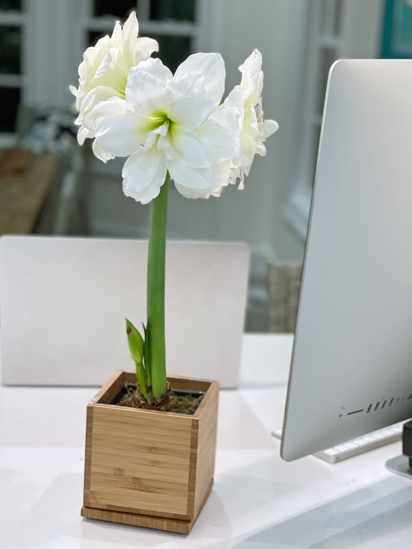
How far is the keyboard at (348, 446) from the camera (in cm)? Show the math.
Opposite edges: (271, 434), (403, 427)
Real span ~ 19.3 cm
Span in pixels = sqrt((403 - 271)**2 + (434 - 427)**2) = 132 px
Focal length ~ 660 px
Distance = focal length * real span / span in pixels = 660 * 19.3 / 132 = 96.5 cm
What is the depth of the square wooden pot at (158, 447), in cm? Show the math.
Opposite edges: (168, 377), (168, 532)
Real span ~ 17.2 cm
Span in pixels = 532 - 377 = 155 px
Distance = focal length * real span / span in pixels = 660 * 17.2 / 155 = 73.2 cm
